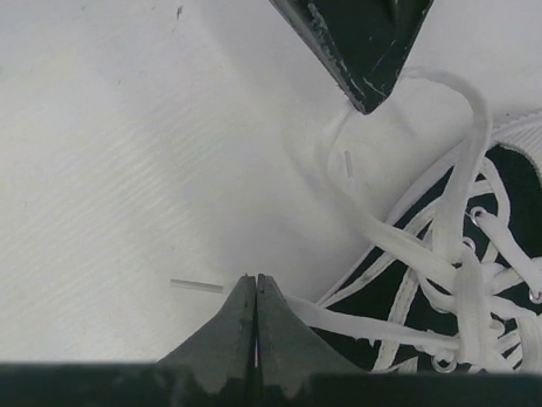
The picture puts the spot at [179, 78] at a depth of 0.240m.
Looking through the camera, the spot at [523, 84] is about 0.246m away.
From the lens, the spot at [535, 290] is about 0.186m away.
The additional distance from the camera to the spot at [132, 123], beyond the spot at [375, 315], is 0.065m.
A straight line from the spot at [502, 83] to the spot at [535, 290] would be 0.116m long.
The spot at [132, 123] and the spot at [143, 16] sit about 0.057m from each other.
